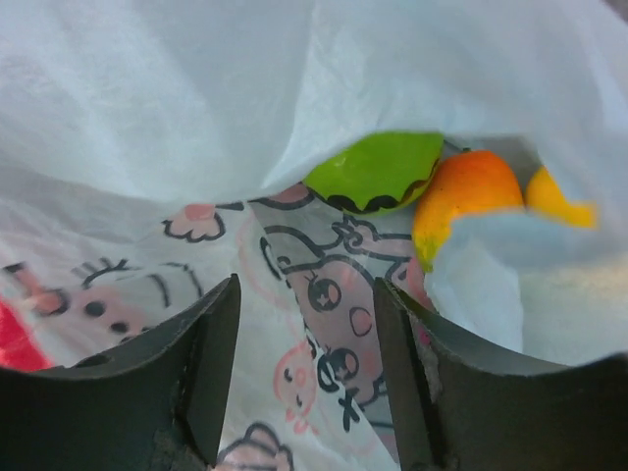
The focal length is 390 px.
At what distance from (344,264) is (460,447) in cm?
19.4

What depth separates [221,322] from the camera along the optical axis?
0.117 m

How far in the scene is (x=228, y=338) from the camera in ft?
0.415

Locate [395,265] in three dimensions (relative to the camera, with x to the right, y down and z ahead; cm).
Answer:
(5.6, 1.9, 25.5)

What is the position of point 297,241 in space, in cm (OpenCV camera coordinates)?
(-1.0, 0.4, 26.6)

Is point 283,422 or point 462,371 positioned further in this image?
point 283,422

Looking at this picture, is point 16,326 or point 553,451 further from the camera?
point 16,326

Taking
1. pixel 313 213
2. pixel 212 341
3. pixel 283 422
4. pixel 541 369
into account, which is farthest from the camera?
pixel 313 213

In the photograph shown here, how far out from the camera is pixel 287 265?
10.52 inches

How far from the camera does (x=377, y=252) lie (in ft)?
0.845

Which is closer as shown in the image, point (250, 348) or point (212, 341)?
point (212, 341)

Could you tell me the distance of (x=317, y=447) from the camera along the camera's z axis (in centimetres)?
18.7

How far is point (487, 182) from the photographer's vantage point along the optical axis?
21.8 centimetres

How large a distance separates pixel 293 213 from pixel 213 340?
0.165 m

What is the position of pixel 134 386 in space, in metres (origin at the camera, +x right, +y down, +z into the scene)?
(-0.028, 0.024, 0.061)

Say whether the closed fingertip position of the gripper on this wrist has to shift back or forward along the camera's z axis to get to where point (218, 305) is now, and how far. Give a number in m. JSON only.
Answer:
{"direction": "back", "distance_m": 0.034}

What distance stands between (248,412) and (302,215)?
0.133 meters

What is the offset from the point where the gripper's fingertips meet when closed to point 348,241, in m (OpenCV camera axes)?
(0.027, -0.017, 0.111)

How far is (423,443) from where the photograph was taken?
0.087 meters

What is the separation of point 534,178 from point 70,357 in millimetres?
280

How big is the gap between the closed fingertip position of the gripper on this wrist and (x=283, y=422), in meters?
0.076

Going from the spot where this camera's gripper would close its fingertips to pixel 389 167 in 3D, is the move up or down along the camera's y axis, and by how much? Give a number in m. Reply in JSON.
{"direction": "up", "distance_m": 0.057}

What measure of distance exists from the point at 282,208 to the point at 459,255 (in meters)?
0.119

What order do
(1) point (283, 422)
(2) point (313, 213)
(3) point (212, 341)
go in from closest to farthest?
(3) point (212, 341)
(1) point (283, 422)
(2) point (313, 213)

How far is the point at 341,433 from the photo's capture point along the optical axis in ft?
0.655

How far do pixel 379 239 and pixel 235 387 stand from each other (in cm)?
13.2

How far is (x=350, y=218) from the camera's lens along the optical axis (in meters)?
0.260
